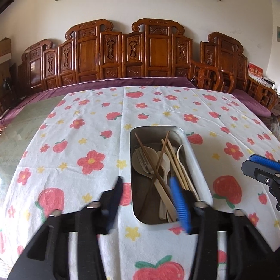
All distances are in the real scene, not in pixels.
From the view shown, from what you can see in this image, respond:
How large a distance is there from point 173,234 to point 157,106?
41.8cm

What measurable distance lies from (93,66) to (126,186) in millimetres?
1271

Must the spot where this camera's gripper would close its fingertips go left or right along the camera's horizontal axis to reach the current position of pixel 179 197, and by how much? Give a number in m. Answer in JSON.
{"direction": "right", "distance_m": 0.021}

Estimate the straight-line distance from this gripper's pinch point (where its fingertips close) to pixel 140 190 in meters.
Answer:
0.122

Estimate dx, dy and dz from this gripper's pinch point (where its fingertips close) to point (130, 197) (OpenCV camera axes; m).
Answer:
(-0.026, 0.065, 0.098)

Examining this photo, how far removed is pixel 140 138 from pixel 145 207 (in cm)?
15.9

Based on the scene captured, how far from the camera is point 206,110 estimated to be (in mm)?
476

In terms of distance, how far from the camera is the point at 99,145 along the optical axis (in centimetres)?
33.1

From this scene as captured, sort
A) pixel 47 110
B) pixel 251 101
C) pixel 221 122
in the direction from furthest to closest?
pixel 251 101 > pixel 47 110 > pixel 221 122

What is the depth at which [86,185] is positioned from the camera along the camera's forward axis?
24.4 centimetres

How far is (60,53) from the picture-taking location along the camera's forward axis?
0.997 metres

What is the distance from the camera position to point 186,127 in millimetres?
389

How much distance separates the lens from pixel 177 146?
313 mm

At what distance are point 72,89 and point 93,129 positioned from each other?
875 mm

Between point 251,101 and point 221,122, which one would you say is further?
point 251,101

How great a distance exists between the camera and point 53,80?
112.6 centimetres

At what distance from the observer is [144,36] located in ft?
3.235

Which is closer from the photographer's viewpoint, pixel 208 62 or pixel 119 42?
pixel 119 42

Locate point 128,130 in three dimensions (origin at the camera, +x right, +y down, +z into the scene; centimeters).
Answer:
(-3.3, -2.8, 37.5)

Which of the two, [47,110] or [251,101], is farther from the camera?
[251,101]

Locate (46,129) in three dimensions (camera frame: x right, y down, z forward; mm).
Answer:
(-341, -44, 395)

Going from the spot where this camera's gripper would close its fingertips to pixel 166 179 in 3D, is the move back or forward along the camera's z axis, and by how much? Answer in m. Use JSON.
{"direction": "forward", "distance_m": 0.111}

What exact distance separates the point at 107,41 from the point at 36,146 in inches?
46.57

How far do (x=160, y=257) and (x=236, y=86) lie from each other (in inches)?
69.17

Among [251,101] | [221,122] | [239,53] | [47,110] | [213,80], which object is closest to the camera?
[221,122]

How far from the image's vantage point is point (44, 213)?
18.5 cm

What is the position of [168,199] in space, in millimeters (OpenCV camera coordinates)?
(47, 98, 201)
